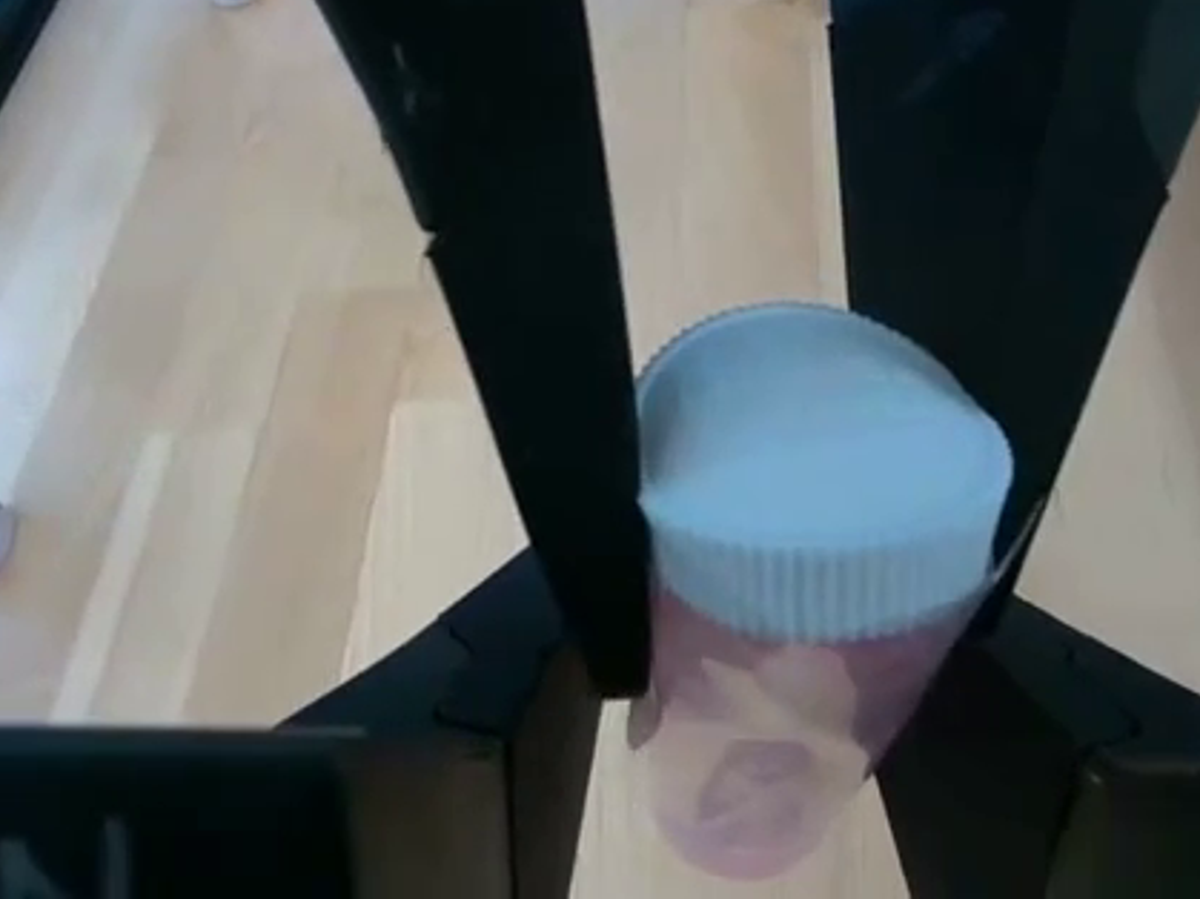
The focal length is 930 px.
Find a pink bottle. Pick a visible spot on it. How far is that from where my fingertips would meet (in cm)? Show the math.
Where the fingertips would meet: at (727, 554), depth ≈ 11.0 cm
Pink bottle: at (820, 445), depth ≈ 6.3 cm
Ahead = object depth - fingertip depth = 6.3 - 11.0 = -4.7 cm
Right of the fingertips ≈ 0.2 cm
Down from the fingertips ≈ -1.5 cm
Total distance = sqrt(ahead^2 + right^2 + down^2) = sqrt((-4.7)^2 + 0.2^2 + (-1.5)^2) = 4.9 cm
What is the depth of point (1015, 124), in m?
0.063
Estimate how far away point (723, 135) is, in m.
0.338
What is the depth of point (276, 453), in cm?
31.1
